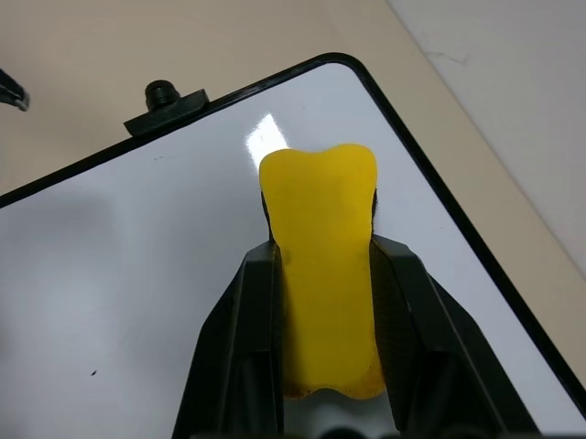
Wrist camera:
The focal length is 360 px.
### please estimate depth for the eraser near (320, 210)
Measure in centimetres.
Somewhere near 9.8 centimetres.

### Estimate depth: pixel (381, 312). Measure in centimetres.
About 8.4 centimetres.

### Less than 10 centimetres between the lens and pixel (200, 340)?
Yes

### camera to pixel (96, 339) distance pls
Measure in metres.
Pixel (96, 339) sits about 0.109 metres away.

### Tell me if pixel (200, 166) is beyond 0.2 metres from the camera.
No

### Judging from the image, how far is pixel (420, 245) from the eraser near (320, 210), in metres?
0.037 metres

